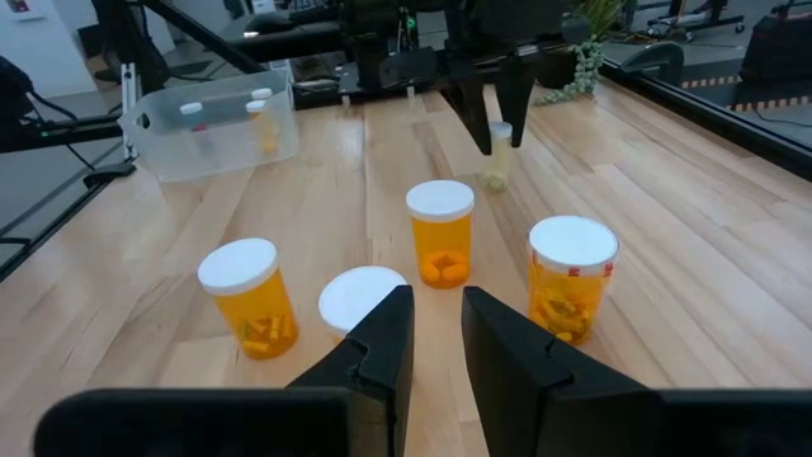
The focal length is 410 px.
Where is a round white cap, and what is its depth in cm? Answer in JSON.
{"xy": [574, 243], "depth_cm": 21.9}
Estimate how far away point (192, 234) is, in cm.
39.7
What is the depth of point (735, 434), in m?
0.036
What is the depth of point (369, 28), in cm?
62.5
